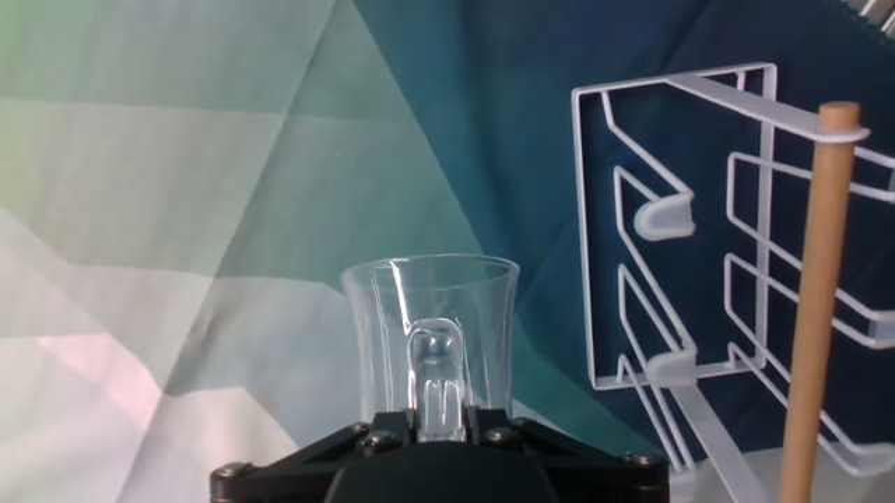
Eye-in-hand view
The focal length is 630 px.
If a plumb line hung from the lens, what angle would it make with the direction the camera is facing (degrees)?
22
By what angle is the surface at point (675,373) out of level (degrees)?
1
